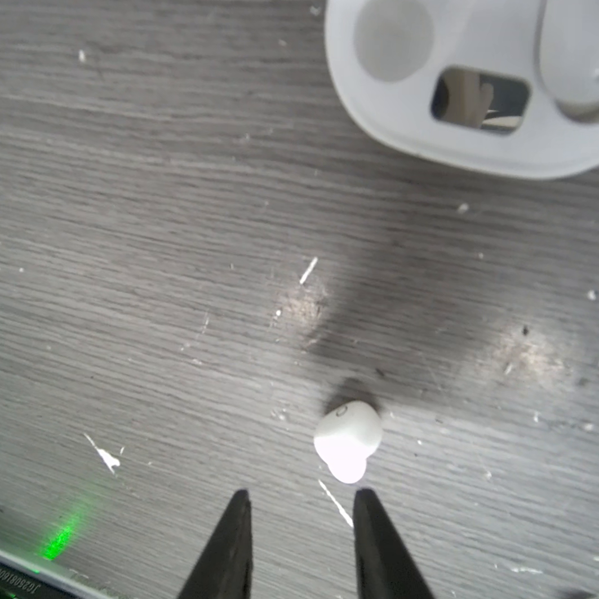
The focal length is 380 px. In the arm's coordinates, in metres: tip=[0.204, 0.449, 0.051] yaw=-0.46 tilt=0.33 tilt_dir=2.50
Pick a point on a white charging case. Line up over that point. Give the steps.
White charging case: pixel (594, 26)
Going straight down, the gripper lands at: (326, 439)
Offset right in the image: about 0.042 m
Offset up in the image: about 0.097 m
Image right, in the arm's axes = (cos(yaw), sin(yaw)) = (cos(-0.46), sin(-0.46)) = (0.896, -0.444)
Image up, in the arm's axes = (-sin(yaw), cos(yaw)) = (0.444, 0.896)
Move = offset right * image right + offset up * image up = 0.042 * (0.896, -0.444) + 0.097 * (0.444, 0.896) = (0.081, 0.068) m
Target = tip + move = (0.204, 0.449) + (0.081, 0.068) = (0.285, 0.517) m
Distance to move = sqrt(0.081^2 + 0.068^2) = 0.106 m
Lined up already (within 0.02 m)? 0.106 >= 0.02, so no
